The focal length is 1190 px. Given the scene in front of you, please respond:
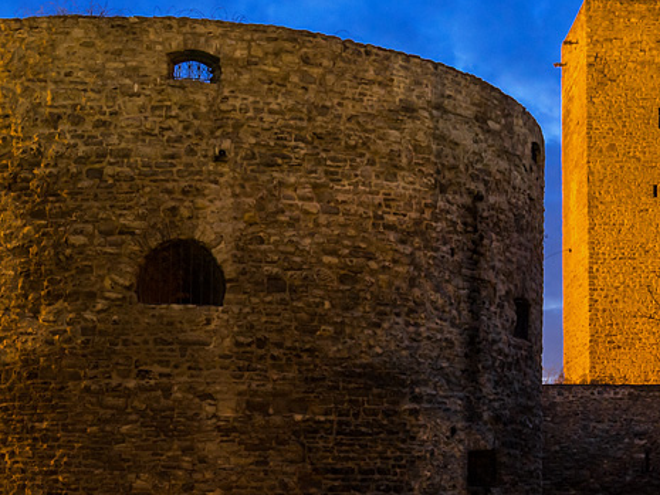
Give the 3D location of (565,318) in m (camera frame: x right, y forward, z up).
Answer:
(6.57, 32.80, -1.98)

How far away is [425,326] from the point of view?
1291 cm

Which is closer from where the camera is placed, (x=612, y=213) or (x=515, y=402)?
(x=515, y=402)

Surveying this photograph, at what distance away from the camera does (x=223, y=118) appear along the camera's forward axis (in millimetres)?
12354

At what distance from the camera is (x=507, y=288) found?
46.0 feet

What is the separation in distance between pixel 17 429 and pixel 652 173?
2153cm

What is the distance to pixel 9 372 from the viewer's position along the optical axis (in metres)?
12.1

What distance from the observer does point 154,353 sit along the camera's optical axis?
1194cm

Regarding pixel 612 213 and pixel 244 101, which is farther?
pixel 612 213

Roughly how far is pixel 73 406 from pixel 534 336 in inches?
226

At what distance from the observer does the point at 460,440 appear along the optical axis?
1302 cm

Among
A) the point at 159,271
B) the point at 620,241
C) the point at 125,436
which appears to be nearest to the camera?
the point at 125,436

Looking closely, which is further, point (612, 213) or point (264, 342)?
point (612, 213)

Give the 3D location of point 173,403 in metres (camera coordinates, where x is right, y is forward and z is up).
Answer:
(-1.53, 11.86, -1.54)

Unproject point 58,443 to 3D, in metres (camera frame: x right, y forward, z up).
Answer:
(-2.66, 11.88, -1.93)

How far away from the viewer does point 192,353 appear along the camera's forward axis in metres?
12.0

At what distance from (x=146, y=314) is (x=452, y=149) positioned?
3907 mm

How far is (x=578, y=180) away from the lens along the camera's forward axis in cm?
3126

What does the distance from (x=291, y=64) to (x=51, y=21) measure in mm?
2470

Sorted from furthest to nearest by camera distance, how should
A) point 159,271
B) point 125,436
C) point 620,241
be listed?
point 620,241 > point 159,271 > point 125,436

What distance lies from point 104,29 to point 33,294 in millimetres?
2795

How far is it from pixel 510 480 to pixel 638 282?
16.8 metres

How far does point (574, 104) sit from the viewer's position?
105 feet
